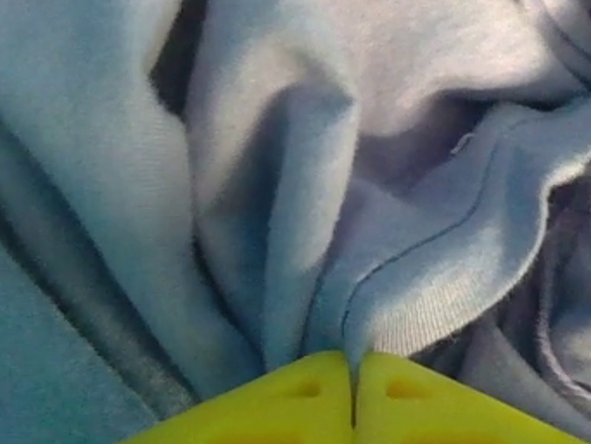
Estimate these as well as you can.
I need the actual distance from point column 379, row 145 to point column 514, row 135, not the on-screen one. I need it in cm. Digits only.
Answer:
2.2
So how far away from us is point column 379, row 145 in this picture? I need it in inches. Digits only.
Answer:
4.4
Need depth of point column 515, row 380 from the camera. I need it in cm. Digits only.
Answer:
10.2
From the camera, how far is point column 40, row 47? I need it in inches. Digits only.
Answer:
3.9
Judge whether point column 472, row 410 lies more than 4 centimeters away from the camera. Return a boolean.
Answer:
true
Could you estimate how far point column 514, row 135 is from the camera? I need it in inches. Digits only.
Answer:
4.2
